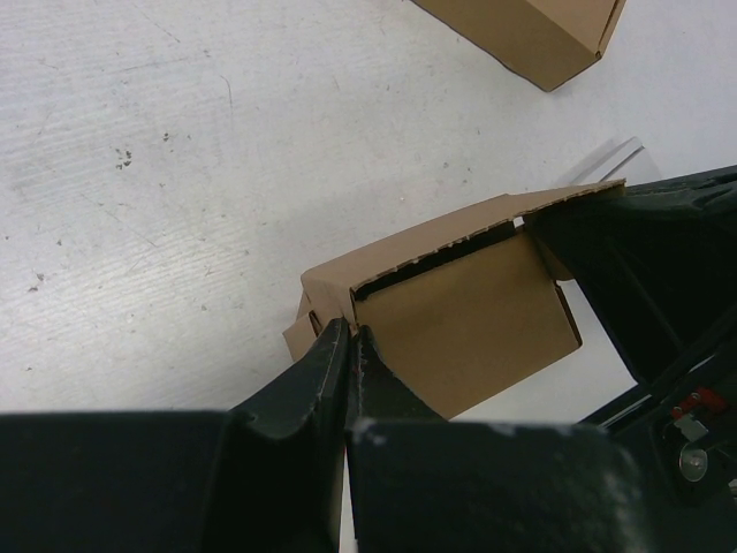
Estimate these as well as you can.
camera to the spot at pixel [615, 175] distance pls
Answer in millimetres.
323 millimetres
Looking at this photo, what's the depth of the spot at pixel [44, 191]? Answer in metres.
0.234 metres
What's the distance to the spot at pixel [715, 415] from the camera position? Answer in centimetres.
12.6 centimetres
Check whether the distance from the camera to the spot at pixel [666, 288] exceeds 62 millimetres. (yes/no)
Yes
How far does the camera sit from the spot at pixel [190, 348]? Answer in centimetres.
24.9 centimetres
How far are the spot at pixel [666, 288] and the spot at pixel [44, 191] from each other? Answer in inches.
11.1 inches
